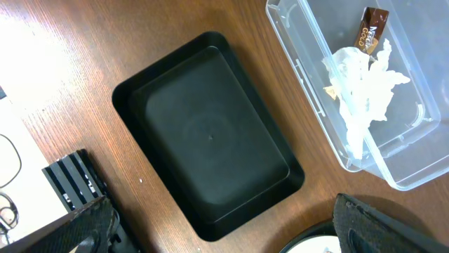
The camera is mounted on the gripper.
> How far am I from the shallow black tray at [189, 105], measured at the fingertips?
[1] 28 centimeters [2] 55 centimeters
[1] 28 centimeters
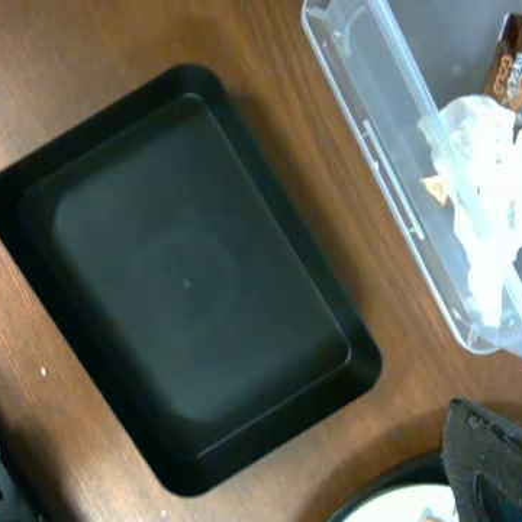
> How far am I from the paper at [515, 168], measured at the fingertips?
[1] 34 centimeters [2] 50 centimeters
[1] 34 centimeters
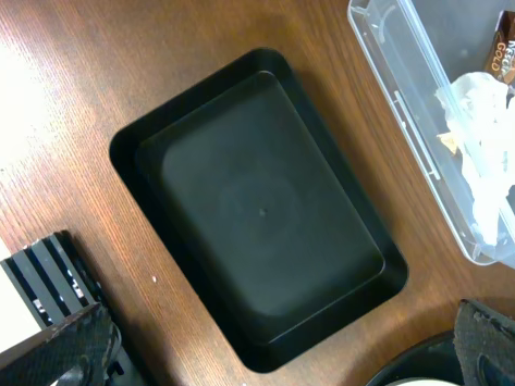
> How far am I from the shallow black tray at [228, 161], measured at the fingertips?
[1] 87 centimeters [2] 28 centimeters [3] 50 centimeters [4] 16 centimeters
[2] 28 centimeters
